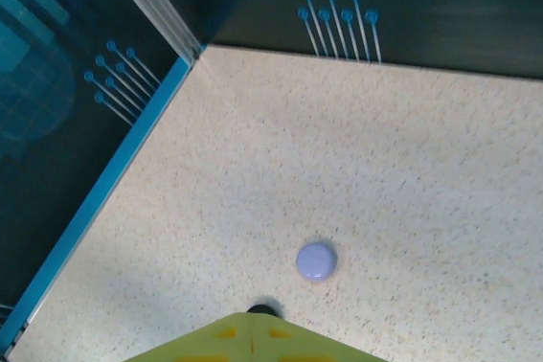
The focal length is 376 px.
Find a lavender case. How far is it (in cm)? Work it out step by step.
Position in the image: (316, 262)
Endpoints: (296, 261), (337, 261)
Span in pixels = 337 - 296 = 41 px
Actual span: about 5.1 cm
Distance = focal length * actual span / span in pixels = 376 * 5.1 / 41 = 46.8 cm
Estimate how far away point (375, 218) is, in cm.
47.2
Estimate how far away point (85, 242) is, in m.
0.691
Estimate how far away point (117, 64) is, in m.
0.731
